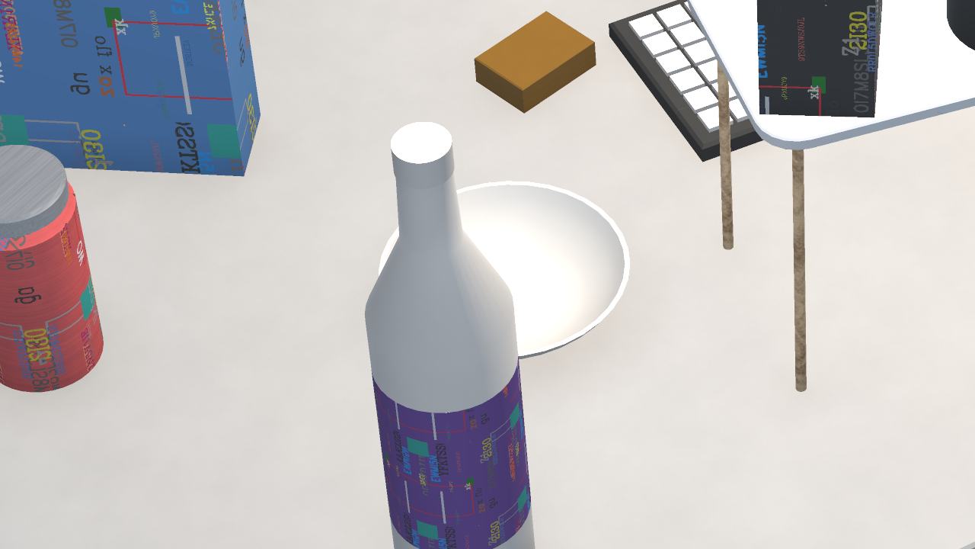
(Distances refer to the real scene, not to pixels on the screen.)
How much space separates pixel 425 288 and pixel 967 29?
341mm

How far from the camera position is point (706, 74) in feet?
7.54

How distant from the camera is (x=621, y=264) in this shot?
7.126ft

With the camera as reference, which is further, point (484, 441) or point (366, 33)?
point (366, 33)

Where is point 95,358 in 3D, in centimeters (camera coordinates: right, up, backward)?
(-22.4, -4.8, -216.9)

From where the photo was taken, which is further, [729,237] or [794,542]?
[729,237]

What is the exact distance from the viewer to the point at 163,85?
2.24 meters

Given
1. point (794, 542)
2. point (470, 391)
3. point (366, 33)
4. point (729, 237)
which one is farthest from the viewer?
point (366, 33)

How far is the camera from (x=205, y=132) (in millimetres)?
2263

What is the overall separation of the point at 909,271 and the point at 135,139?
469mm

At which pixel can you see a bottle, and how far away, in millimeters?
(445,369), 1905 millimeters

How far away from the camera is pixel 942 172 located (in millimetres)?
2247

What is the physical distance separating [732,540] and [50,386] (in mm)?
403

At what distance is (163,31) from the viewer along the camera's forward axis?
2210 millimetres

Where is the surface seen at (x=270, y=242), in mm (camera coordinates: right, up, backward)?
(-128, 19, -2242)

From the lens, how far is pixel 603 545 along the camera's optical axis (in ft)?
6.74

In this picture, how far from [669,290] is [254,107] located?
0.959 ft

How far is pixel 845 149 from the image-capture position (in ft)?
7.44
